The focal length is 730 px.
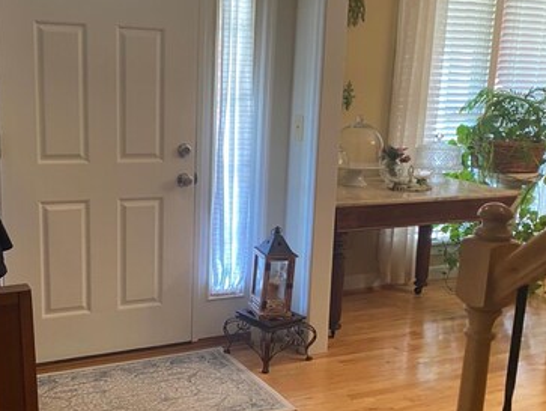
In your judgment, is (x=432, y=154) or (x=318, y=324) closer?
(x=318, y=324)

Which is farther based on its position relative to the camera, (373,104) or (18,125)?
(373,104)

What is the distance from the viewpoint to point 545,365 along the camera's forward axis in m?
3.84

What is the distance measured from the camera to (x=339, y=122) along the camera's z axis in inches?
146

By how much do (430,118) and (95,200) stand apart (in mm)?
2661

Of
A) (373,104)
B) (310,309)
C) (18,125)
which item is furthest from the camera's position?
(373,104)

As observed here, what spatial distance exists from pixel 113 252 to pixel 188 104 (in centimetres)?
81

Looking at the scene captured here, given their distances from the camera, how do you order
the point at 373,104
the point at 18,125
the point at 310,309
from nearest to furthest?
1. the point at 18,125
2. the point at 310,309
3. the point at 373,104

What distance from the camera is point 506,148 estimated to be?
16.2ft

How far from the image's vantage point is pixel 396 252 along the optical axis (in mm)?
5199

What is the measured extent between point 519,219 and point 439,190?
926 mm

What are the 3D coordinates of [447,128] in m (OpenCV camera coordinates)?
(1.22, -0.53, 5.26)

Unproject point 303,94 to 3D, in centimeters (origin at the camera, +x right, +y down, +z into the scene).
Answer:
(15, -56, 371)

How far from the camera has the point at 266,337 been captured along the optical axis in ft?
11.9

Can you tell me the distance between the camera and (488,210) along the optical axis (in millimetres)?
1432

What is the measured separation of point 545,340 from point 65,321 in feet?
8.77

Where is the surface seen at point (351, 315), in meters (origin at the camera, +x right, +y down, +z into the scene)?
(0.48, 0.68, 4.55)

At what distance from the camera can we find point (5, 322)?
2.37 metres

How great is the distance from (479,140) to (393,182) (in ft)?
3.10

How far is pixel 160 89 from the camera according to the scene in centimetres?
350

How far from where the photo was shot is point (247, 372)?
11.5 ft

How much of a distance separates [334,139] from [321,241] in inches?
20.6

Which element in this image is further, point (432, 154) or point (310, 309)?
point (432, 154)
